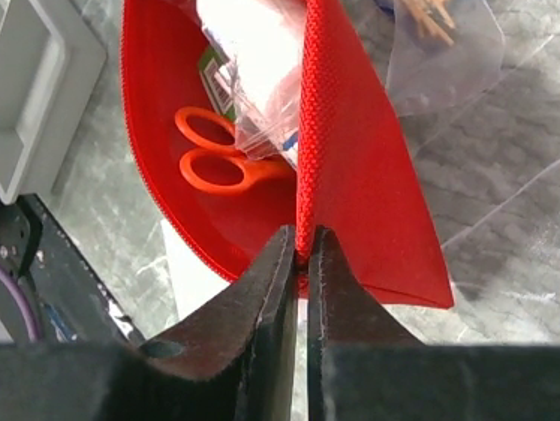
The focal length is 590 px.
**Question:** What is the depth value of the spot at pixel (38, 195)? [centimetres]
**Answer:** 48.2 centimetres

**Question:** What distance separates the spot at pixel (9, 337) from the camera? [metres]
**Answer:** 0.531 metres

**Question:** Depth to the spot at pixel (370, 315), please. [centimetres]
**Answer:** 9.0 centimetres

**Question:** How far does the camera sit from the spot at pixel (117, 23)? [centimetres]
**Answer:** 39.2 centimetres

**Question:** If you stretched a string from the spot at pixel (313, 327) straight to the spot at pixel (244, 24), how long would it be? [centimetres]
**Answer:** 11.2 centimetres

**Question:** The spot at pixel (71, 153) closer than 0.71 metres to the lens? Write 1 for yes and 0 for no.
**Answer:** 1

